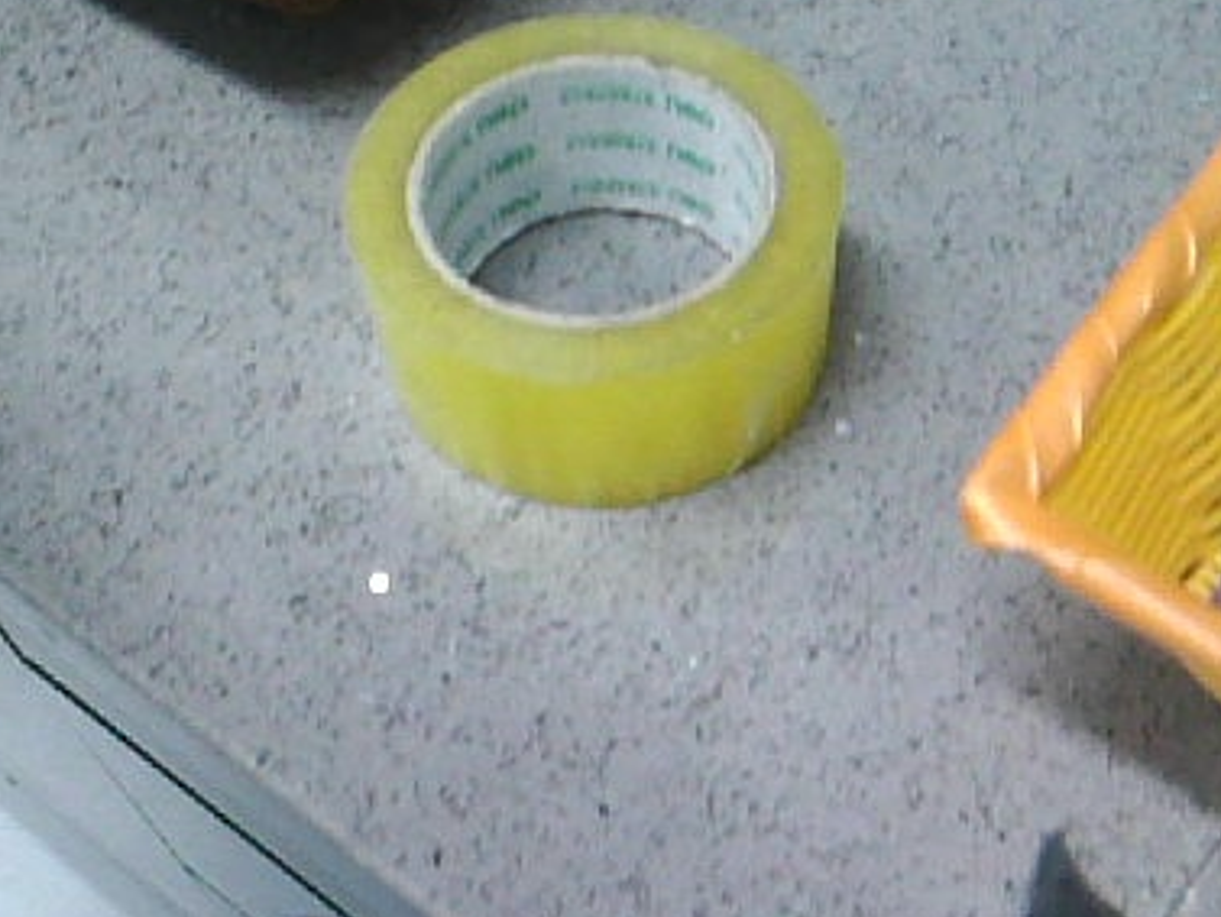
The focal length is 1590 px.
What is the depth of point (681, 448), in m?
0.353
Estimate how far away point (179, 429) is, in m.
0.381
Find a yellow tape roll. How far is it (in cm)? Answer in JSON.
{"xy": [565, 115], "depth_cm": 38.6}
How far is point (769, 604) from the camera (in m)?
0.353
